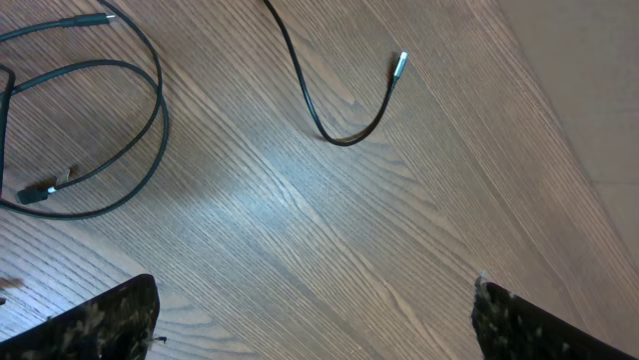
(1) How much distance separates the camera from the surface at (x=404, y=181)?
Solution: The distance between the lens and the surface at (x=404, y=181) is 0.415 m.
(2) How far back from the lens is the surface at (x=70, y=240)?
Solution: Looking through the camera, the surface at (x=70, y=240) is about 0.291 m away.
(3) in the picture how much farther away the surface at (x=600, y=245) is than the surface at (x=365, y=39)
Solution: Along the optical axis, the surface at (x=600, y=245) is offset behind the surface at (x=365, y=39) by 0.208 m.
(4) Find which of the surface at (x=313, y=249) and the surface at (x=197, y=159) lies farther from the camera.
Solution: Seen from the camera, of the surface at (x=313, y=249) and the surface at (x=197, y=159) the further one is the surface at (x=313, y=249).
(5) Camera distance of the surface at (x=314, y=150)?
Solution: In camera coordinates, the surface at (x=314, y=150) has a depth of 0.367 m.
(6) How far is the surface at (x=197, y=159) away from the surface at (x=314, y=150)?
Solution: Measured in 3D, the distance from the surface at (x=197, y=159) to the surface at (x=314, y=150) is 0.124 m.
